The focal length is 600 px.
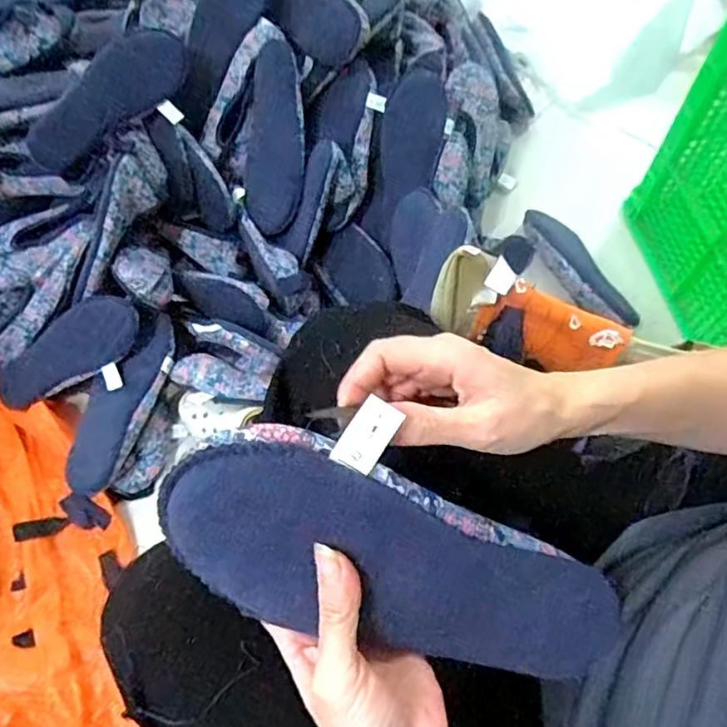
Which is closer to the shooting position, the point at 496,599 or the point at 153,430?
the point at 496,599

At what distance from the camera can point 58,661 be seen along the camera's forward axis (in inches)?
28.14

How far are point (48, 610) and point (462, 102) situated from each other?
3.034ft

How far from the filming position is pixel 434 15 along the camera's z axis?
1.12 meters

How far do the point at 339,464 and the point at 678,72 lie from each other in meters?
1.24

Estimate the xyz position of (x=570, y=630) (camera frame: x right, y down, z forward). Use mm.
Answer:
(115, 148, 332)

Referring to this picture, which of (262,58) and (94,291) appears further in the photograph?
(262,58)

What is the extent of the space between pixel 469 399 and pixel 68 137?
0.84m

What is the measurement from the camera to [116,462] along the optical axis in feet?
2.63

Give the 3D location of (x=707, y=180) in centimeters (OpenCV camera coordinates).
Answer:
(47.2, -25.2, 81.8)

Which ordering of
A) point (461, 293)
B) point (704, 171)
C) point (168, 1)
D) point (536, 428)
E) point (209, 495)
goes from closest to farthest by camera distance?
1. point (209, 495)
2. point (536, 428)
3. point (461, 293)
4. point (704, 171)
5. point (168, 1)

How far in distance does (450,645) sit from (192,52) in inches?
36.23

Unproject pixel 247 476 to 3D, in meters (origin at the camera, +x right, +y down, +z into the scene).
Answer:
(-0.053, 0.051, 0.271)

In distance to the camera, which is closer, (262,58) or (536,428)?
(536,428)

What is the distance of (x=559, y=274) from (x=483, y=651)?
2.409ft

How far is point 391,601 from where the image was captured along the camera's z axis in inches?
11.76

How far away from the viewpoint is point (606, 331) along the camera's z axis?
1.640 feet

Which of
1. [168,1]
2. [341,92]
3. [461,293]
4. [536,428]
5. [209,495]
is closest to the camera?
[209,495]

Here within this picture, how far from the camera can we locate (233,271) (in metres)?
0.94

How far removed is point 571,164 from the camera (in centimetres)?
114.8

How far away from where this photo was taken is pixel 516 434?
0.999ft

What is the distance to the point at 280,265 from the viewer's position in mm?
878

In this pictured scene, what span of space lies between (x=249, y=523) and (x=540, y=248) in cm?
79.7
